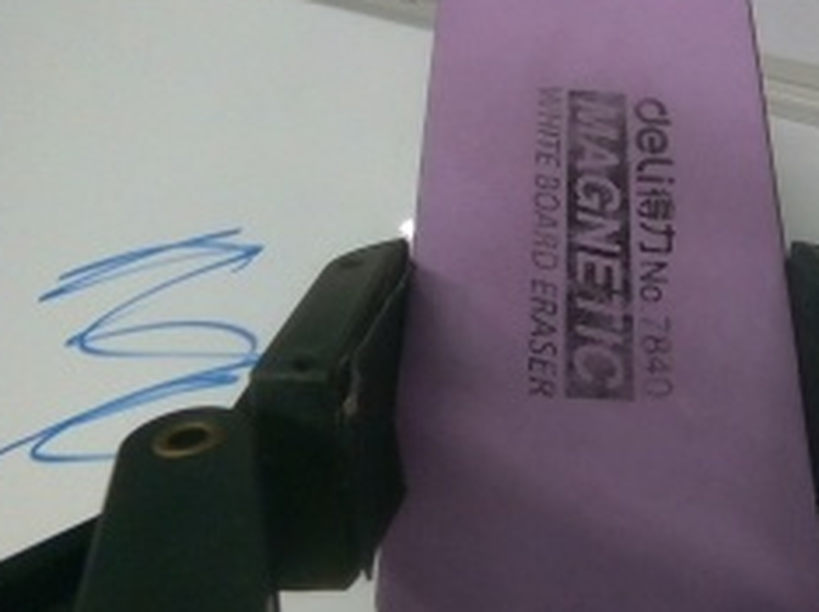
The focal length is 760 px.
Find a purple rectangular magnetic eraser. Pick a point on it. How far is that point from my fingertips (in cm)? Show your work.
Where the fingertips would meet: pixel (580, 306), depth ~ 11.2 cm
Purple rectangular magnetic eraser: pixel (600, 550), depth ~ 7.7 cm
Forward = object depth - fingertip depth = 7.7 - 11.2 = -3.5 cm
Right of the fingertips ~ -0.1 cm
Down from the fingertips ~ 2.3 cm
Distance = sqrt(forward**2 + right**2 + down**2) = sqrt((-3.5)**2 + (-0.1)**2 + 2.3**2) = 4.2 cm
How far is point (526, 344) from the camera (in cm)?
8.5
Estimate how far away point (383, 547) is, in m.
0.080
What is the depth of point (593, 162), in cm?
9.4
